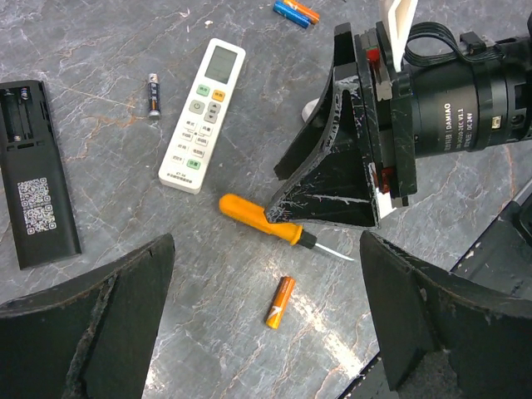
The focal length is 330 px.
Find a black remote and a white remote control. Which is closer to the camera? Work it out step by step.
Black remote: pixel (37, 204), depth ≈ 23.6 cm
White remote control: pixel (202, 117), depth ≈ 28.1 cm
Compare the depths: 23.6 < 28.1
Closer to the camera: black remote
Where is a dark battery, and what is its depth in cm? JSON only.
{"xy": [153, 93], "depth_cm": 28.6}
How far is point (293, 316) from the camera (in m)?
0.276
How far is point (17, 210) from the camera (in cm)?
23.1
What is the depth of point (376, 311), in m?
0.126
